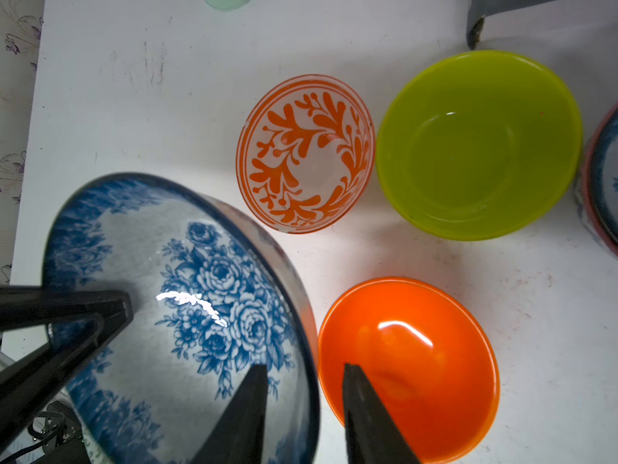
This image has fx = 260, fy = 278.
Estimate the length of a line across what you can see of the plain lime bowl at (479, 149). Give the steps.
True size ≈ 11.1 cm
Edge pixels: (438, 63), (520, 227)
Size in the image = √((520 − 438)² + (227 − 63)²) = 183 px
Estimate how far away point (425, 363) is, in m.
0.20
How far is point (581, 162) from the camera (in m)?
0.14
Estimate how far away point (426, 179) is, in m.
0.21
